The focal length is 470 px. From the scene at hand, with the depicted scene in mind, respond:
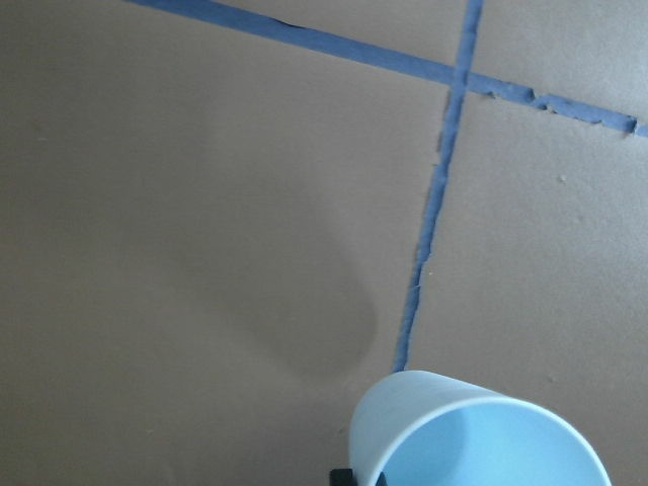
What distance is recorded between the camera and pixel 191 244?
23.3 cm

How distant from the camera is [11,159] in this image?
20.7 cm

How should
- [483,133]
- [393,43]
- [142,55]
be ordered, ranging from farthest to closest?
[483,133], [393,43], [142,55]

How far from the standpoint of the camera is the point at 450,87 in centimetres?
25.6

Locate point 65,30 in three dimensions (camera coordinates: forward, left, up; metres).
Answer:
(0.205, 0.114, 0.094)

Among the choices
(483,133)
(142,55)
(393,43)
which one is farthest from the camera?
(483,133)

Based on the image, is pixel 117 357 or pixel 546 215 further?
pixel 546 215

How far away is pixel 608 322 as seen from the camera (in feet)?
1.012

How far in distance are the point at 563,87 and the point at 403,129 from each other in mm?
104

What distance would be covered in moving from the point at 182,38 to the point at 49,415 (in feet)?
0.626

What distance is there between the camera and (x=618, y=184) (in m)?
0.294

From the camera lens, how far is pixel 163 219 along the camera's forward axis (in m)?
0.228

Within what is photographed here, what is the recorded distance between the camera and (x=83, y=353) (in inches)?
8.95

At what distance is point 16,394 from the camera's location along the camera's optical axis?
22.2 cm

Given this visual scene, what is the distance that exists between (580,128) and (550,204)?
48 millimetres

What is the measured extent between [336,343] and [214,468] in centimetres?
9.3

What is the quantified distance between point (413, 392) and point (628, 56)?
24.1 centimetres

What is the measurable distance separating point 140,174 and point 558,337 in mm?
265

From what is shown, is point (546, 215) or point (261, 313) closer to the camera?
point (261, 313)

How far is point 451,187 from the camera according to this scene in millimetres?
265

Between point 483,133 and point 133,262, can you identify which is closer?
point 133,262

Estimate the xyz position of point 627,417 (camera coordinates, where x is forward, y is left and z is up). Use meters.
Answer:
(0.325, -0.210, -0.119)

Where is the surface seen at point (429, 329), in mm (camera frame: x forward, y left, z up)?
(274, -61, -49)
